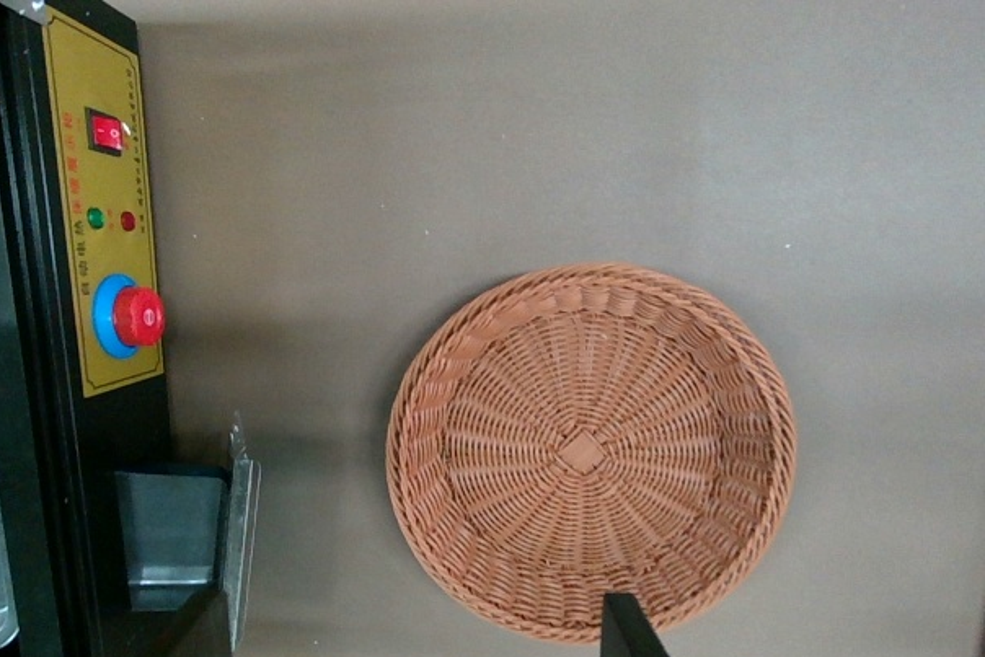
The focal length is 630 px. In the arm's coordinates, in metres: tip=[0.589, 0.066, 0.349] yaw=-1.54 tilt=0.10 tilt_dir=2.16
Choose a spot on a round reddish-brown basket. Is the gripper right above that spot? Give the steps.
Round reddish-brown basket: pixel (592, 449)
Going straight down, the gripper lands at: (485, 373)
Gap right in the image ≈ 0.083 m
Gap up in the image ≈ -0.059 m
Image right, in the arm's axes = (cos(yaw), sin(yaw)) = (cos(-1.54), sin(-1.54)) = (0.031, -1.000)
Image up, in the arm's axes = (-sin(yaw), cos(yaw)) = (1.000, 0.031)
Move = gap right × image right + gap up × image up = 0.083 × (0.031, -1.000) + (-0.059) × (1.000, 0.031) = (-0.056, -0.085) m
Target = tip + move = (0.589, 0.066) + (-0.056, -0.085) = (0.533, -0.019) m
Distance to move = √((-0.056)² + (-0.085)²) = 0.102 m
Lined up (within 0.02 m)? 0.102 ≥ 0.02, so no
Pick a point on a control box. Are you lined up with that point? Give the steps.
Control box: pixel (103, 246)
Going straight down, the gripper lands at: (485, 373)
Gap right in the image ≈ -0.251 m
Gap up in the image ≈ 0.099 m
Image right, in the arm's axes = (cos(yaw), sin(yaw)) = (cos(-1.54), sin(-1.54)) = (0.031, -1.000)
Image up, in the arm's axes = (-sin(yaw), cos(yaw)) = (1.000, 0.031)
Move = gap right × image right + gap up × image up = -0.251 × (0.031, -1.000) + 0.099 × (1.000, 0.031) = (0.091, 0.254) m
Target = tip + move = (0.589, 0.066) + (0.091, 0.254) = (0.680, 0.320) m
Distance to move = √(0.091² + 0.254²) = 0.270 m
Lined up (within 0.02 m)? 0.270 ≥ 0.02, so no
